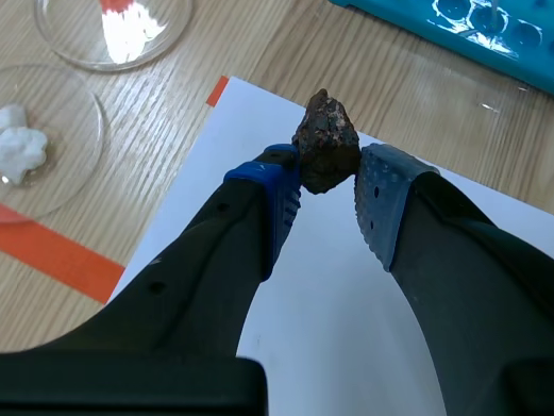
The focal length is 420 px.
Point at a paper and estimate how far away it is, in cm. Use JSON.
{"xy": [333, 331], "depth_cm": 20.1}
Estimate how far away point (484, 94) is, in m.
0.239
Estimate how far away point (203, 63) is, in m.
0.238
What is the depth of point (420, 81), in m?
0.240
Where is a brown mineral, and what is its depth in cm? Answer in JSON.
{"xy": [325, 138], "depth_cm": 14.3}
